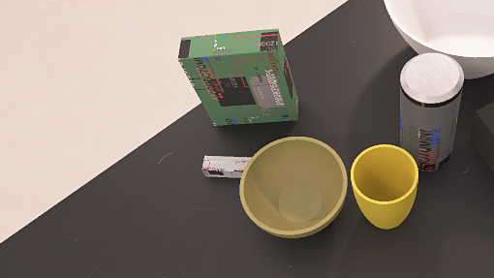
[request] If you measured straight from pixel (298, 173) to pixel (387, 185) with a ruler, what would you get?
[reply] 9.6 centimetres
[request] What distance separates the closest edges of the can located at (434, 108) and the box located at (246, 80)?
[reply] 12.1 centimetres
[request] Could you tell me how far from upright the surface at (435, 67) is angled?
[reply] 90°
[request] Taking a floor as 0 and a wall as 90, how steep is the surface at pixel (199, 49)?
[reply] 0°
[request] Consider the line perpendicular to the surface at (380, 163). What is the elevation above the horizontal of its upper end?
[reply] 3°
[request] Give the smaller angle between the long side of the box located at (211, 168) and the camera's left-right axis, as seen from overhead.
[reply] 10°
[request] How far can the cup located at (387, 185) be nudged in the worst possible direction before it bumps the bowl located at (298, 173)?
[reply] 0.8 centimetres
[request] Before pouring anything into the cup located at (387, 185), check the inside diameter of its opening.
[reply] 5.4 centimetres
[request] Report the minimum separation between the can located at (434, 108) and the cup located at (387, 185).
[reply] 2.4 centimetres
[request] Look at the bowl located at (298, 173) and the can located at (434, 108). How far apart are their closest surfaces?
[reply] 6.4 centimetres
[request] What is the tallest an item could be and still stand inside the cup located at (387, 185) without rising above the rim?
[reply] 8.1 centimetres
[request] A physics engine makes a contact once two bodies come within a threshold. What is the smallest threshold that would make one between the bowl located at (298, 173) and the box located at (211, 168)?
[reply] 1.1 centimetres
